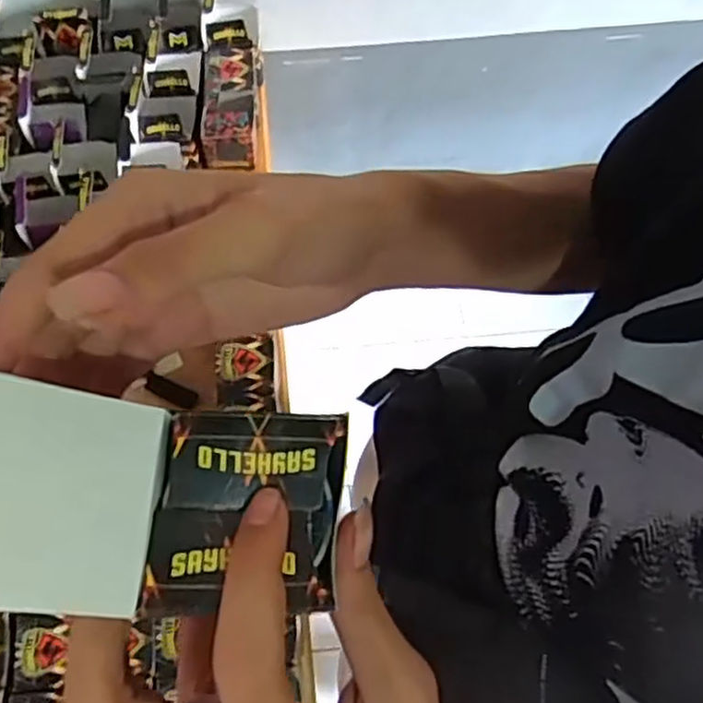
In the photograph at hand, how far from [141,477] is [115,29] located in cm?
78.7

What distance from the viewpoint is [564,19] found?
0.941 metres

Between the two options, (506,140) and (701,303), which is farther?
(506,140)

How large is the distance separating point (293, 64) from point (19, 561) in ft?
2.921

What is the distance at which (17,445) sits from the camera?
0.652 ft

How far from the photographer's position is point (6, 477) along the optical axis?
0.646 feet

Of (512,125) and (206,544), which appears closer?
(206,544)

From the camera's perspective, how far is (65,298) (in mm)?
183

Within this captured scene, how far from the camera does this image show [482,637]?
474mm

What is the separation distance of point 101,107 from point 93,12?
0.117m

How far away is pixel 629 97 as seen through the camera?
1097mm

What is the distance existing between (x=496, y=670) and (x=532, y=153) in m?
0.936

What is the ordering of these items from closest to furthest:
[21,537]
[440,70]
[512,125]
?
1. [21,537]
2. [440,70]
3. [512,125]

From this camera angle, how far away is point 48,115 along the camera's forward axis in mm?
799

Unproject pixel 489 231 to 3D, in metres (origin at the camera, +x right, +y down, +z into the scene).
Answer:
(0.064, -0.057, 0.337)

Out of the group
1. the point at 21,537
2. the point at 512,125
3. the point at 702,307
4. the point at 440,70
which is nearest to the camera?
the point at 21,537

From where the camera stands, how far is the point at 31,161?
77.0 centimetres

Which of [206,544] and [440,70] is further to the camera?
[440,70]

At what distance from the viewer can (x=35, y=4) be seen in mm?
806

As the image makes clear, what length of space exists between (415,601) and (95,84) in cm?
61.8

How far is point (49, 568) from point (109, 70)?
72.9 centimetres

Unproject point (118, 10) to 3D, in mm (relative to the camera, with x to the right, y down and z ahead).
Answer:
(-281, -412, 827)

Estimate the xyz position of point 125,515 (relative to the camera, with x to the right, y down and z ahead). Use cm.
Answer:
(-6.7, 4.8, 21.5)
